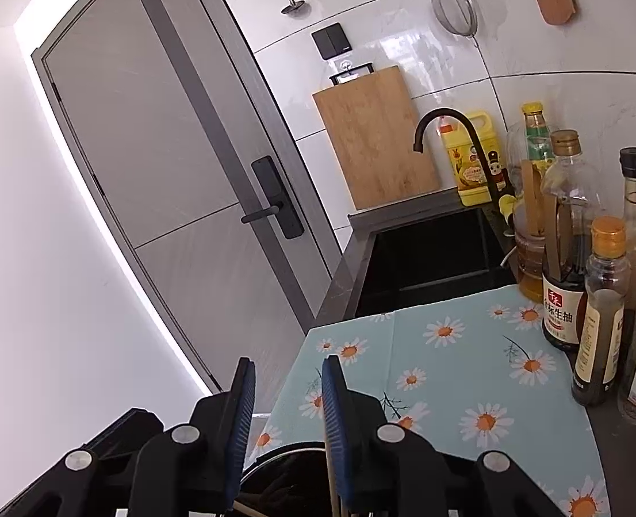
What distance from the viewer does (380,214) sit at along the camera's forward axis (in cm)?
101.9

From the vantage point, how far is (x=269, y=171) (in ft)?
3.552

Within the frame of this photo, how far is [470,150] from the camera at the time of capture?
82.9 centimetres

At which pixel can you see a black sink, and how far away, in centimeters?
(426, 262), 97.7 centimeters

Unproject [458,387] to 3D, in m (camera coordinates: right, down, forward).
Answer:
(0.179, 0.157, 0.397)

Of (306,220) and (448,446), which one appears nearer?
(448,446)

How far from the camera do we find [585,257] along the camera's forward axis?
1.020 ft

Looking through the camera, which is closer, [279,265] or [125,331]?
[279,265]

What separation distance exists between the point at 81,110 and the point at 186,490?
1.578 meters

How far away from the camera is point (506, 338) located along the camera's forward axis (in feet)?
1.423

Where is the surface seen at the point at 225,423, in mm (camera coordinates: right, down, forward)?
(-24, 44, 84)

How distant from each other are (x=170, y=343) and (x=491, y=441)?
1590 mm

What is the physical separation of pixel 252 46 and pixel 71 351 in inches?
50.33

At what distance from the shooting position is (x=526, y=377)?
0.358 m

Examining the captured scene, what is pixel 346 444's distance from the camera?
0.248 ft

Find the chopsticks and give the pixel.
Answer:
(338, 503)

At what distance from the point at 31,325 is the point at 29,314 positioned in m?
0.042

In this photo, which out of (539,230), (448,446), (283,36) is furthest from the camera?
(283,36)

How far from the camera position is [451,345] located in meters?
0.473
